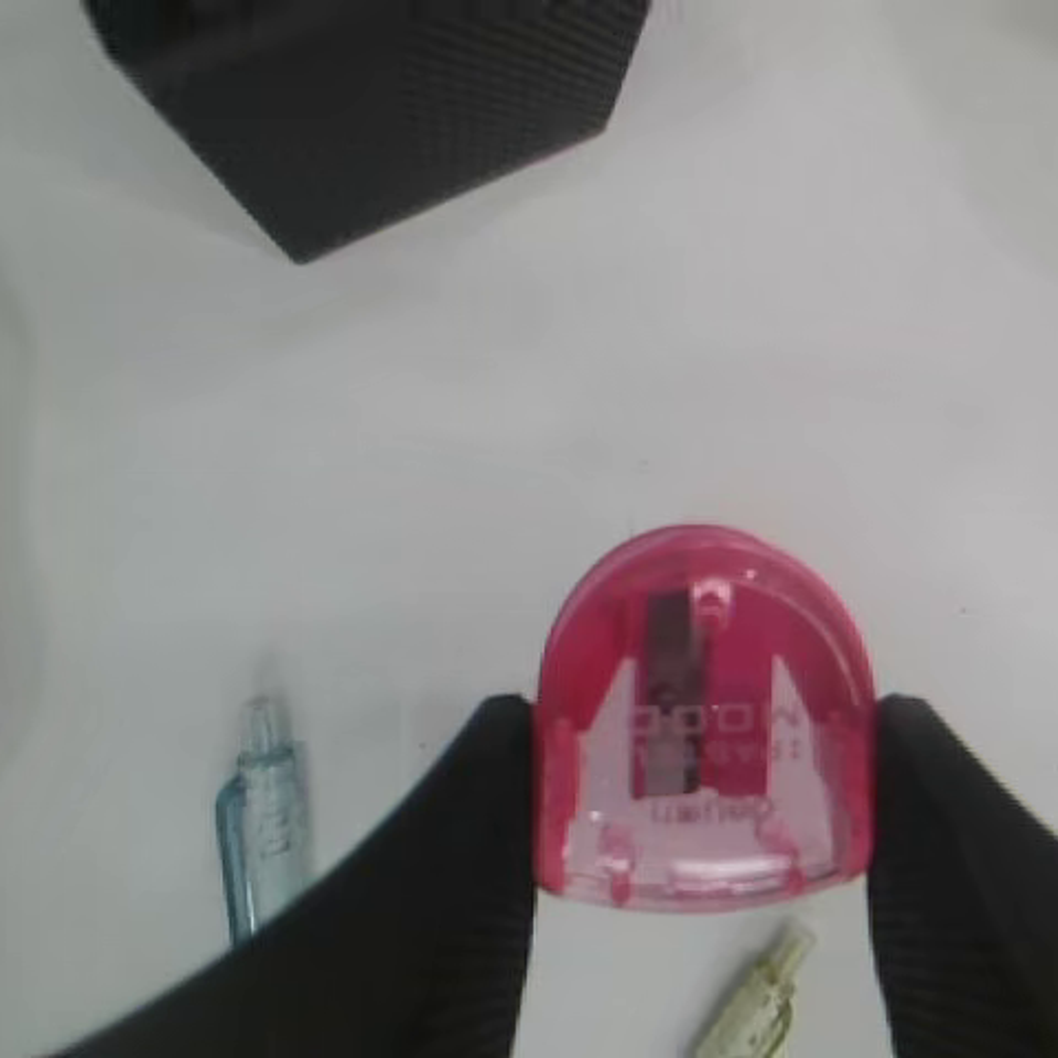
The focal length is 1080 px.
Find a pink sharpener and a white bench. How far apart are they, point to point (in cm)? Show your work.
Pink sharpener: at (706, 739), depth ≈ 11.7 cm
White bench: at (970, 397), depth ≈ 25.0 cm
Gap in the image plane ≈ 8.0 cm
Depth gap = 25.0 − 11.7 = 13.3 cm
Straight-line distance = √(gap in the image plane² + depth gap²) = √(8.0² + 13.3²) = 15.5 cm
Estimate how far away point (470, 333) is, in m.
0.23
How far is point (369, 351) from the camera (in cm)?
22.2
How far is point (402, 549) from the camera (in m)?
0.23
